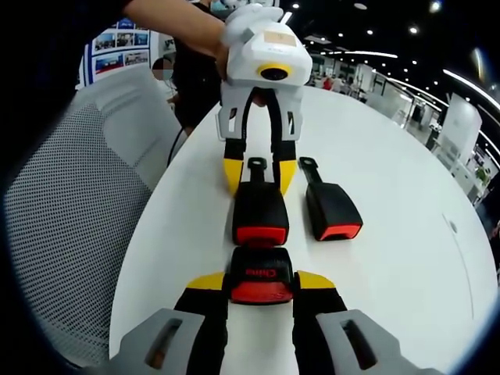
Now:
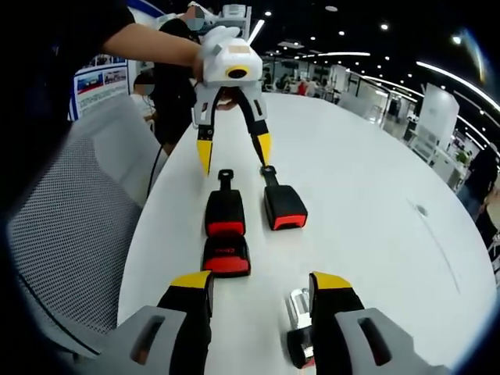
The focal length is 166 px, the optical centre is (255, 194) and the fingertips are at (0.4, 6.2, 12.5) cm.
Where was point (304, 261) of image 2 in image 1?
[353, 282]
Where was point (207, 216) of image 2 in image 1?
[236, 214]
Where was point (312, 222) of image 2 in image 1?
[363, 234]
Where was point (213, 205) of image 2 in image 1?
[244, 202]
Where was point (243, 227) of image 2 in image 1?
[285, 235]
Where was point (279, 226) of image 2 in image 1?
[327, 236]
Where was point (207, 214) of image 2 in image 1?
[236, 212]
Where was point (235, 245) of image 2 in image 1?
[276, 263]
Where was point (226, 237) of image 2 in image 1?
[262, 248]
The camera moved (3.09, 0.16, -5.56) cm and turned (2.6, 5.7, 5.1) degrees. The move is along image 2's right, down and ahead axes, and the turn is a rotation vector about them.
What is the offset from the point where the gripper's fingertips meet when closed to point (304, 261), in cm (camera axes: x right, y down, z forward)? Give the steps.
In image 1: (353, 282)
Lens distortion: too large to triangulate
Depth: about 19.1 cm
Right of the camera: about 6.2 cm
Down from the camera: about 8.5 cm
Offset = (right, down, depth) - fingertips = (6.2, 8.5, 19.1) - (0.4, 6.2, 12.5) = (5.8, 2.3, 6.6) cm
If I closed now, would that point be between the fingertips? no
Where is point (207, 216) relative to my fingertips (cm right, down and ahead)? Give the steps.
In image 1: (236, 214)
Lens distortion: too large to triangulate
Depth: about 19.7 cm
Right of the camera: about -5.9 cm
Down from the camera: about 2.7 cm
Offset = (right, down, depth) - fingertips = (-5.9, 2.7, 19.7) - (0.4, 6.2, 12.5) = (-6.3, -3.5, 7.2) cm
If I closed now, would that point be between the fingertips? no
